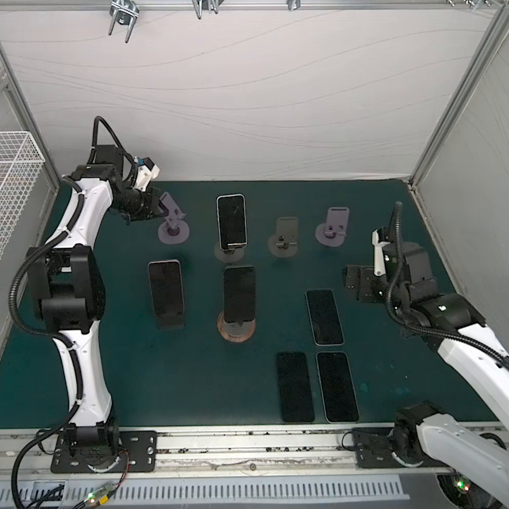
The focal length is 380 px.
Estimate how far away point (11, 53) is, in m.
0.938
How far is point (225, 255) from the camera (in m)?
1.066
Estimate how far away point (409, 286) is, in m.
0.588
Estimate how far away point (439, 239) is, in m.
1.164
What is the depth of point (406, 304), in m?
0.587
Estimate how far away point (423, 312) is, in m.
0.558
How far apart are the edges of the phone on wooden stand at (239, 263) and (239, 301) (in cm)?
9.2
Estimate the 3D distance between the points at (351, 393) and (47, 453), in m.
0.630
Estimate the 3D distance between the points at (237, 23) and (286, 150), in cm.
39.3
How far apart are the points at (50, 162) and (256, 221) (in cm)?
68.8
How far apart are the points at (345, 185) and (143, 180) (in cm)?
70.6
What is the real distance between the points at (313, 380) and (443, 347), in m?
0.375
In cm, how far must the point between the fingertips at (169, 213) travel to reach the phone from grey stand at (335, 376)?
53.8
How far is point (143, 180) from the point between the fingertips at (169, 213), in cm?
11.2
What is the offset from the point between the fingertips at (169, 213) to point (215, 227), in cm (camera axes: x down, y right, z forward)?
3.5, 11.5, 3.9
